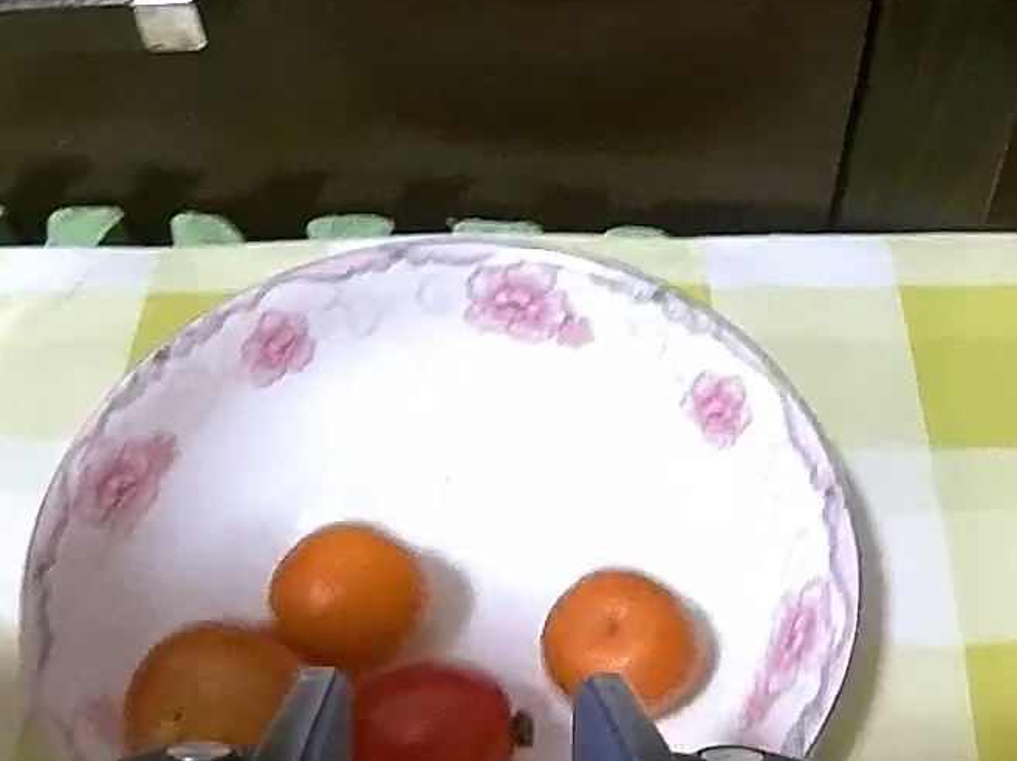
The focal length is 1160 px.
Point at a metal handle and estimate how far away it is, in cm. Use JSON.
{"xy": [79, 3], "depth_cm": 29.2}
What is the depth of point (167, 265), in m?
0.349
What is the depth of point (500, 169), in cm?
33.7
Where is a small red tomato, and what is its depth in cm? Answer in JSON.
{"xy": [432, 729], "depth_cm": 21.8}
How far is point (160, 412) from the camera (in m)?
0.281
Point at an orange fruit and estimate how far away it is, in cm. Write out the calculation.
Pixel: (347, 597)
Edges: (287, 552), (409, 643)
Size in pixels = sqrt((409 - 287)^2 + (643 - 552)^2) = 152 px
Actual size ≈ 3.2 cm
Depth = focal length * actual size / size in pixels = 1160 * 3.2 / 152 = 24.4 cm
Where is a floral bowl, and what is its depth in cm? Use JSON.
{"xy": [536, 415], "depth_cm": 29.1}
